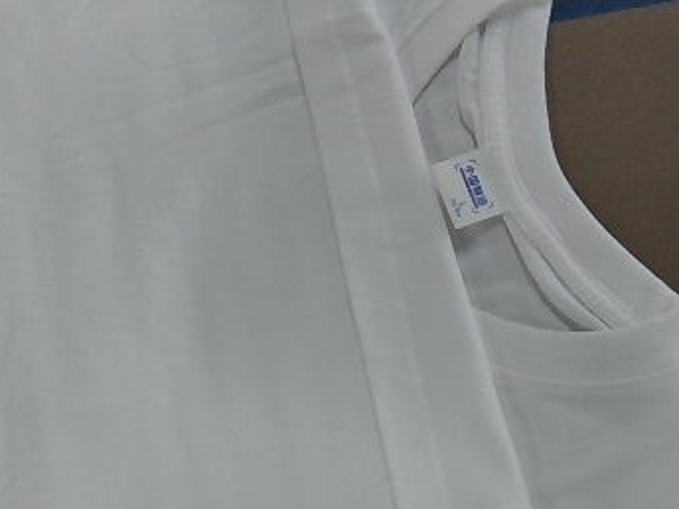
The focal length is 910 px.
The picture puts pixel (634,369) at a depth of 35 centimetres.
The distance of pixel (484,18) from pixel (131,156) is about 17 centimetres.
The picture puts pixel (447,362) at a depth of 37 centimetres.
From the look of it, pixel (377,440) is 37 centimetres from the camera.
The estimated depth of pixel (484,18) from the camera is 39 centimetres.
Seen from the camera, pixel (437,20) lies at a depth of 40 centimetres.
